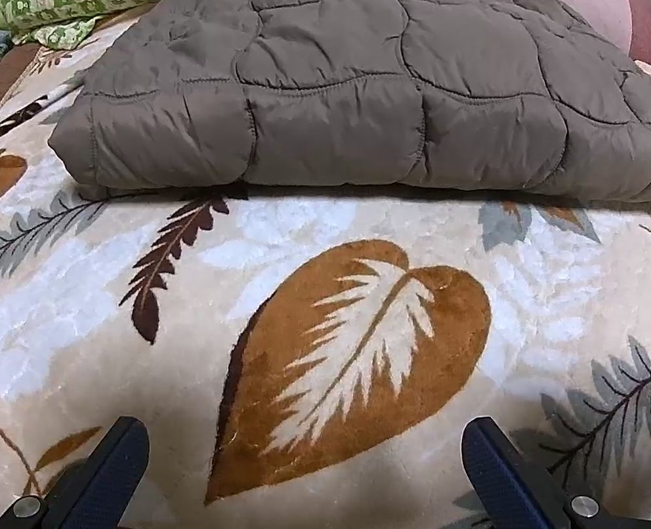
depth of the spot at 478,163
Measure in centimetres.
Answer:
23.3 centimetres
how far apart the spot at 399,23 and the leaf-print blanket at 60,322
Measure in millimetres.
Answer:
272 millimetres
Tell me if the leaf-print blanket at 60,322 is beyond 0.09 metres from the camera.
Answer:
Yep
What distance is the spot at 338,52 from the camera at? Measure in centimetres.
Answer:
21.0 centimetres
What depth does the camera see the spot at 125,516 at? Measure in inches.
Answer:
5.6 inches
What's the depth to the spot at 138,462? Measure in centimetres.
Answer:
9.7 centimetres
